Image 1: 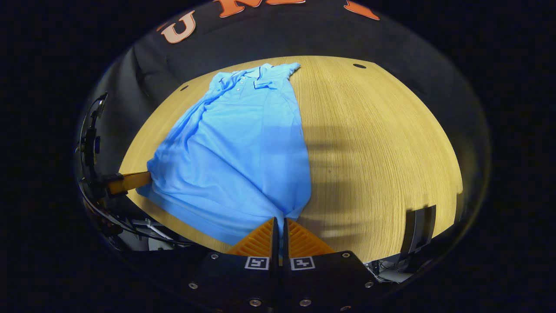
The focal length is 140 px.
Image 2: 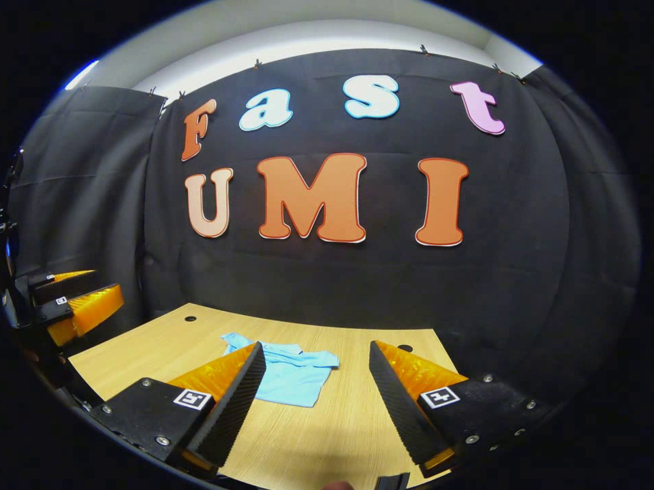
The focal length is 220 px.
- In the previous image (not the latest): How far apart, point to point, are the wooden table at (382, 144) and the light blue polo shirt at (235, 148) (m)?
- approx 0.225 m
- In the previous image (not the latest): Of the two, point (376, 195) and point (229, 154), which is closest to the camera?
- That's point (376, 195).
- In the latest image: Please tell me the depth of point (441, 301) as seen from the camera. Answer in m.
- Looks like 0.643 m.
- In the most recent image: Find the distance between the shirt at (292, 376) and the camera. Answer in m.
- Around 0.434 m.
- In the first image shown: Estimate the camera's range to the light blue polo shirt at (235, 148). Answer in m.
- About 0.201 m from the camera.
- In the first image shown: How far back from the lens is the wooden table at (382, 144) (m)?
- 0.168 m from the camera.
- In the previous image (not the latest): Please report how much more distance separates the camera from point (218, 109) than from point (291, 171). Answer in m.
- Approximately 0.102 m.
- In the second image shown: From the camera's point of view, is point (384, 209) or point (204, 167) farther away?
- Point (204, 167) is the farther one.
